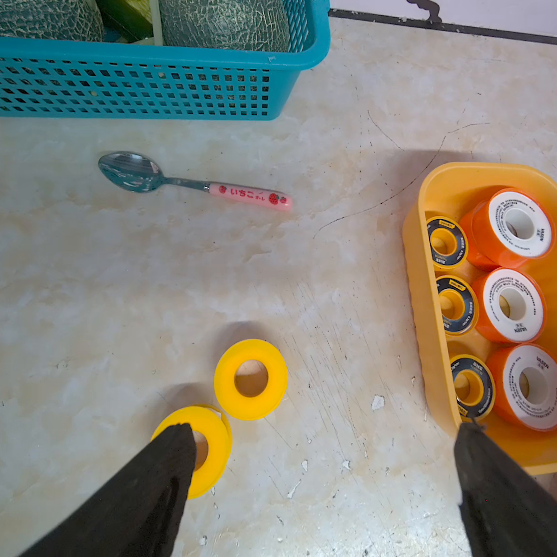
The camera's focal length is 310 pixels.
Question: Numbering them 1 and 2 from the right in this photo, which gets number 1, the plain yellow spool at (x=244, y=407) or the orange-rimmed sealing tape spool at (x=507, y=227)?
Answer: The orange-rimmed sealing tape spool

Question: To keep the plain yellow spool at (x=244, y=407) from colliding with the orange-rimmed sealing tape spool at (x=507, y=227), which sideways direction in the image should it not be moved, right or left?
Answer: Right

